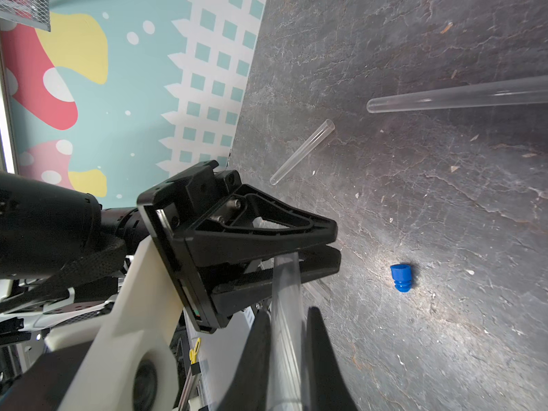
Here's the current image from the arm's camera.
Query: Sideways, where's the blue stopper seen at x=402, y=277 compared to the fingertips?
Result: right: 0.106 m
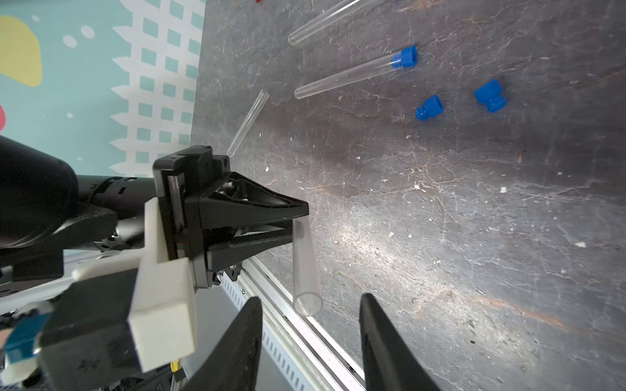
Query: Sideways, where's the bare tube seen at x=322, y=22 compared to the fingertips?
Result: right: 0.017 m
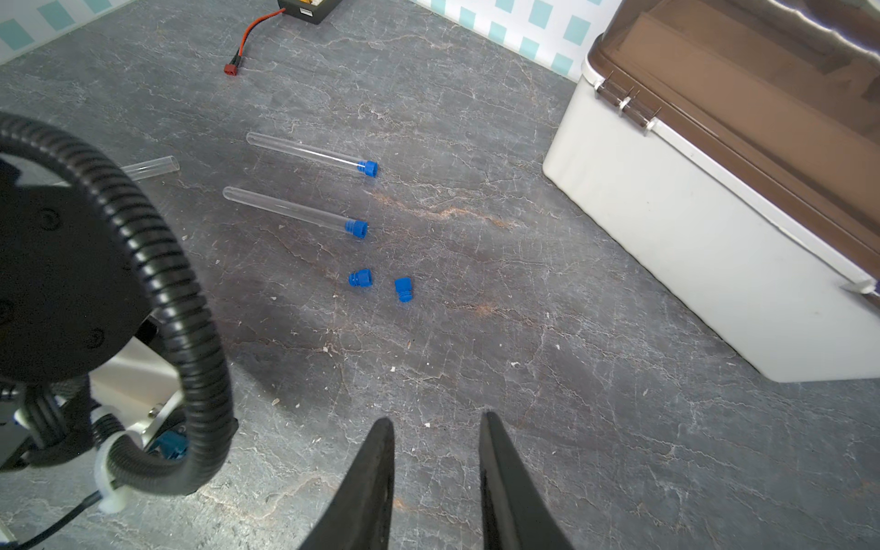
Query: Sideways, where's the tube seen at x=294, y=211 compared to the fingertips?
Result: left: 0.156 m
